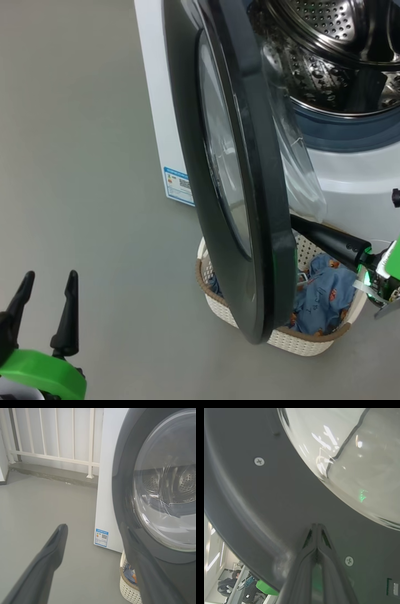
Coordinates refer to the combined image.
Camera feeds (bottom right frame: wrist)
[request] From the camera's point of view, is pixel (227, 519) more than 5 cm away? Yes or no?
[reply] yes
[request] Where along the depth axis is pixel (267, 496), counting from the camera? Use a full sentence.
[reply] The estimated depth of pixel (267, 496) from the camera is 11.3 cm.
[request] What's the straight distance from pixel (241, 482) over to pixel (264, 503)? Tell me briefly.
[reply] Straight-line distance, pixel (241, 482) to pixel (264, 503): 2.5 cm.
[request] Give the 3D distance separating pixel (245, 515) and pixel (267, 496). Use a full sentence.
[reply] Measured point to point, pixel (245, 515) and pixel (267, 496) are 2.2 cm apart.
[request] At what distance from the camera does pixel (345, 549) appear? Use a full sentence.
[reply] Along the camera's viewing axis, pixel (345, 549) is 11.6 cm out.
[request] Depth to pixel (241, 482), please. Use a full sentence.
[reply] Seen from the camera, pixel (241, 482) lies at a depth of 11.2 cm.
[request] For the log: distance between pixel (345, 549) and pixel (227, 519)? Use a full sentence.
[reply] From pixel (345, 549) to pixel (227, 519) it is 9.5 cm.
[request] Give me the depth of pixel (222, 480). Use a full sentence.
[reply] Pixel (222, 480) has a depth from the camera of 10.9 cm.
